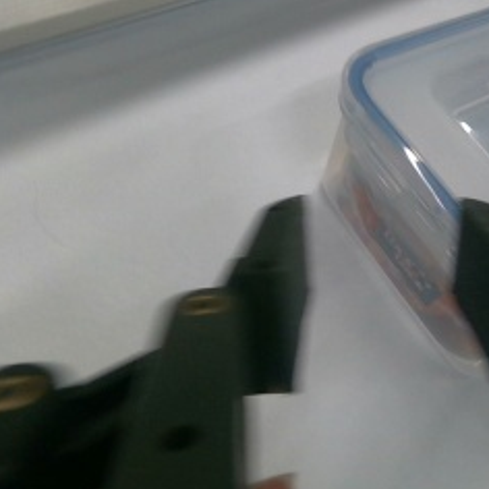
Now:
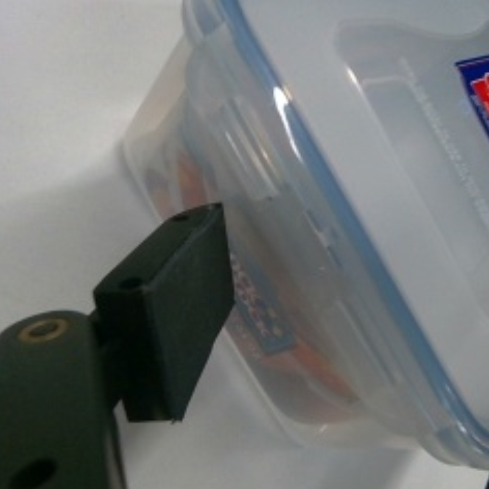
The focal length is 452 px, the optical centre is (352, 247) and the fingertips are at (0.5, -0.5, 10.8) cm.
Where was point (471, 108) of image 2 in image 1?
out of view
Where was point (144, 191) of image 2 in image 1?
[338, 210]
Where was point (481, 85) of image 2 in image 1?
out of view
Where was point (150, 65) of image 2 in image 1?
[332, 129]
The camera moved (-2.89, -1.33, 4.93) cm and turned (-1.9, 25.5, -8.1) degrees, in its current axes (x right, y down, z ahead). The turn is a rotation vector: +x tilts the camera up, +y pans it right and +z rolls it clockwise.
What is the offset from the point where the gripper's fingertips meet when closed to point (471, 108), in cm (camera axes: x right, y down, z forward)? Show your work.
In image 1: out of view, so can't triangulate
Depth by eye ≈ 13.5 cm
Right of the camera = (x − centre x) × depth / focal length = (471 − 352) × 13.5 / 452 = 3.6 cm
Down from the camera = (y − centre y) × depth / focal length = (108 − 247) × 13.5 / 452 = -4.2 cm
Offset = (right, down, depth) − fingertips = (3.6, -4.2, 13.5) − (0.5, -0.5, 10.8) = (3.1, -3.7, 2.7) cm
Would the fingertips close on that exact spot? no
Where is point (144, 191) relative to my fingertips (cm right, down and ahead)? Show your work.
In image 1: (338, 210)
Lens distortion: small
Without the rotation = (338, 210) rotated by (1.9, -25.5, 8.1) degrees = (127, 172)
Parallax in y = 172 − 191 = -19 px
Pixels from centre = 172 − 247 = -75 px
Depth = (focal length × move down − pixels from centre × move ahead) / parallax = (452 × (-1.33) − (-75) × 4.93) / (-19) = (-601.16 − (-369.75)) / (-19) = -231.41 / (-19) = 12.2 cm
Right of the camera = (x − centre x) × depth / focal length = (144 − 352) × 12.2 / 452 = -5.6 cm
Down from the camera = (y − centre y) × depth / focal length = (191 − 247) × 12.2 / 452 = -1.5 cm
Offset = (right, down, depth) − fingertips = (-5.6, -1.5, 12.2) − (0.5, -0.5, 10.8) = (-6.1, -1.0, 1.4) cm
Would the fingertips close on that exact spot? no
